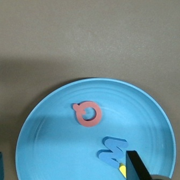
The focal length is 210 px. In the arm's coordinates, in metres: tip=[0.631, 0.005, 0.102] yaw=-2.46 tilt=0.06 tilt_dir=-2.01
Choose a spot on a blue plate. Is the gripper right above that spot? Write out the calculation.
Blue plate: at (50, 152)
Where the gripper would land: (64, 119)
Gap right in the picture ≈ -0.018 m
Gap up in the picture ≈ -0.043 m
Picture right, in the arm's axes = (cos(yaw), sin(yaw)) = (cos(-2.46), sin(-2.46)) = (-0.777, -0.630)
Picture up, in the arm's axes = (-sin(yaw), cos(yaw)) = (0.630, -0.777)
Move = gap right × picture right + gap up × picture up = -0.018 × (-0.777, -0.630) + (-0.043) × (0.630, -0.777) = (-0.013, 0.045) m
Goal = tip + move = (0.631, 0.005) + (-0.013, 0.045) = (0.618, 0.050) m
Length of the move = √((-0.013)² + 0.045²) = 0.047 m
Lined up (within 0.02 m)? 0.047 ≥ 0.02, so no
